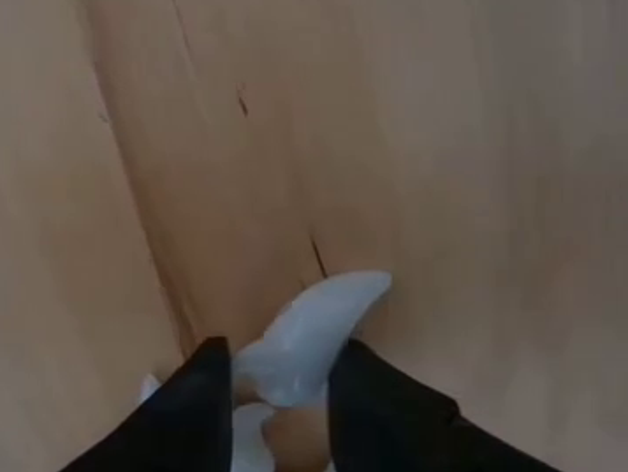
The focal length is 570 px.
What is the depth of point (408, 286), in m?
0.107
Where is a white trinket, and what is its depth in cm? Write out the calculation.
Position in the image: (308, 330)
Endpoints: (262, 397), (344, 274)
Apparent size = sqrt((344 - 262)**2 + (397 - 274)**2) = 148 px
Physical size ~ 2.8 cm
Distance = focal length * physical size / apparent size = 570 * 2.8 / 148 = 10.8 cm
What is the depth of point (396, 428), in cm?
7.3
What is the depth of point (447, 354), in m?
0.110
